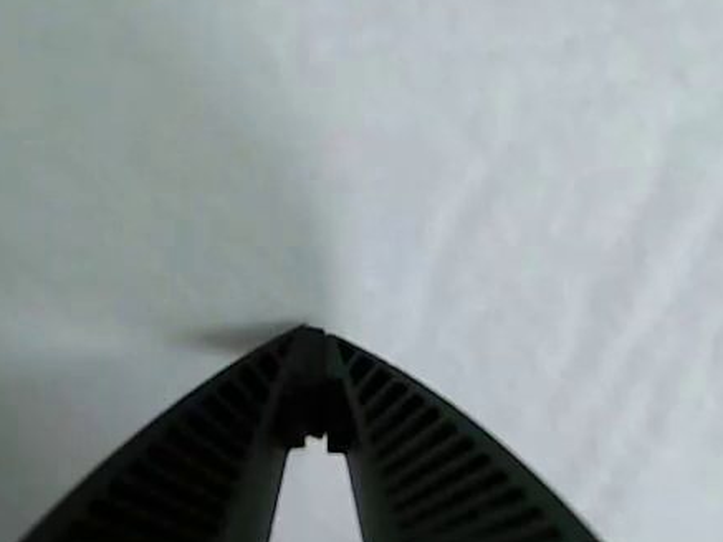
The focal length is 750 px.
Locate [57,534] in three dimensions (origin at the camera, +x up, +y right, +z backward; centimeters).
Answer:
(-2.9, -3.3, -8.3)

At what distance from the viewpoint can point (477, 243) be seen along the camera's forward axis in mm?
117

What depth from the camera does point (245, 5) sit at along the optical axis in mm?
99

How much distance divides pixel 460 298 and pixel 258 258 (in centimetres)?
3.3

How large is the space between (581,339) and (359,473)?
0.048m

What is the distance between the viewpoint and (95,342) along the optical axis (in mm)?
125

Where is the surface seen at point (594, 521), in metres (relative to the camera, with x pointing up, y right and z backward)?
(-0.048, 0.044, -0.145)

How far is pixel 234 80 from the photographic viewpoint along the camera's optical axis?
0.104m

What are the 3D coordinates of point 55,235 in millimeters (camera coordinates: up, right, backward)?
(5, -47, -115)

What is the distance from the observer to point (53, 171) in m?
0.110

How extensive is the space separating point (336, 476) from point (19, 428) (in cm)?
5.7

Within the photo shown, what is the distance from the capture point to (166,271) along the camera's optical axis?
0.119m

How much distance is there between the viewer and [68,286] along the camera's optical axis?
119 millimetres

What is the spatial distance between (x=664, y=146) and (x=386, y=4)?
0.046 m

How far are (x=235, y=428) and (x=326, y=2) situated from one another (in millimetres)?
59

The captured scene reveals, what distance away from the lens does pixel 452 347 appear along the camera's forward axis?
0.126 m

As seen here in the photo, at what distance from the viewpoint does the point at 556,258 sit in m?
0.118

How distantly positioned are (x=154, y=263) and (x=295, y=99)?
0.035 metres

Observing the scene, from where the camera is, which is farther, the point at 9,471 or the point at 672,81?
the point at 9,471
